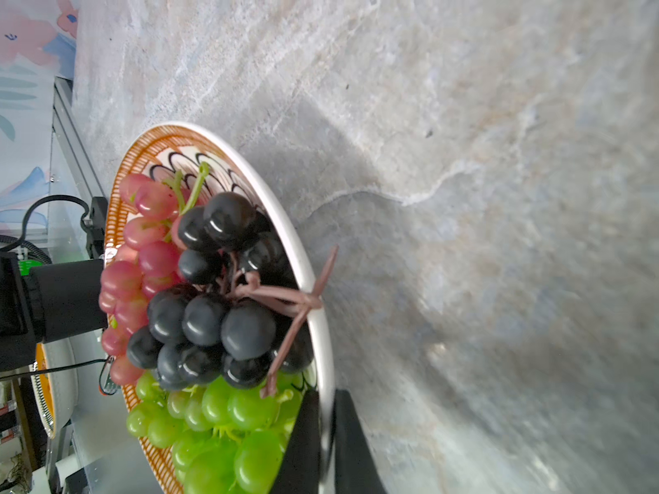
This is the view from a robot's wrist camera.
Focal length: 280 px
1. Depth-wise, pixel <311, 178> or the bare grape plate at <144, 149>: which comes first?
Pixel <311, 178>.
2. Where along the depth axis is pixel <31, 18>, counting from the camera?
33.4 centimetres.
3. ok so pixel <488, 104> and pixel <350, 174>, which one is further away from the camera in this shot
Pixel <350, 174>.
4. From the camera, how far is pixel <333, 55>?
11.7 centimetres.
